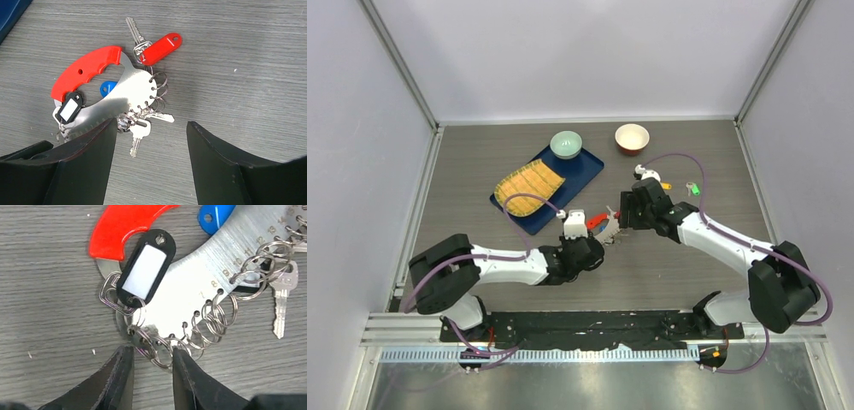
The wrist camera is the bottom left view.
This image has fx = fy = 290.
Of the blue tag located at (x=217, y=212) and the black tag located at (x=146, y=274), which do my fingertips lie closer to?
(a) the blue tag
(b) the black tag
b

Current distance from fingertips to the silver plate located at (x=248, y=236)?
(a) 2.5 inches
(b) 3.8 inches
b

